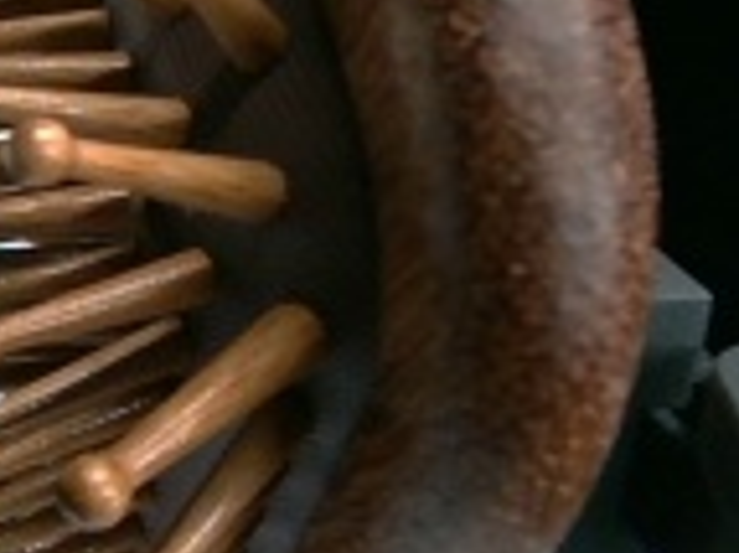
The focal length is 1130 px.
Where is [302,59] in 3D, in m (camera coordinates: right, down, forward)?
(-0.005, -0.014, 0.073)

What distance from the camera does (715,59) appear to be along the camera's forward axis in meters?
1.296

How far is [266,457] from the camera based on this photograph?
76 millimetres

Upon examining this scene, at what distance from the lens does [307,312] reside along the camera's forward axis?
7.4cm

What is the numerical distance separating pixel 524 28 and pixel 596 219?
0.010m

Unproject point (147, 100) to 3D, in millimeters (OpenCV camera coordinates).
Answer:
(-16, -13, 81)

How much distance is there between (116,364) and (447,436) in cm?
3.0

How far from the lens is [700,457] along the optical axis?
0.084m

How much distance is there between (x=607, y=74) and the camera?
0.062 meters

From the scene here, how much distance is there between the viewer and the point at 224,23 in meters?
0.074

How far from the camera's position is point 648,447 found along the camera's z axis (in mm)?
90

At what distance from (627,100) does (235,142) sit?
0.027 metres

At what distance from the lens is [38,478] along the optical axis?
3.28 inches

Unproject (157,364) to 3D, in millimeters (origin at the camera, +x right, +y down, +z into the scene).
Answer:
(-16, 7, 84)

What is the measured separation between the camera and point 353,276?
0.072 meters
